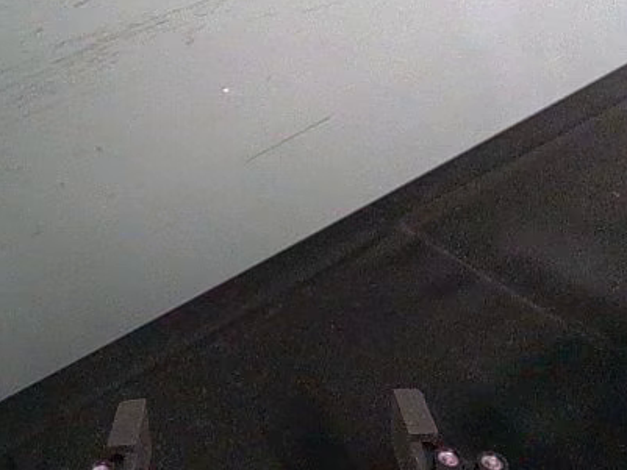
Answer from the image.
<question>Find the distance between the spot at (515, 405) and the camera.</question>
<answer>30.0 cm</answer>
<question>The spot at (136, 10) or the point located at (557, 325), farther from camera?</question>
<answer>the spot at (136, 10)</answer>
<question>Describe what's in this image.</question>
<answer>A scuffed light grey surface fills the upper left, with a dark, faintly creased area across the lower right and two gripper fingers at the bottom edge.</answer>
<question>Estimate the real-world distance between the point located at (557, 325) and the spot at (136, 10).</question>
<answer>50.5 cm</answer>
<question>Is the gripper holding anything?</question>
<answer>No, nothing is between the fingers.</answer>
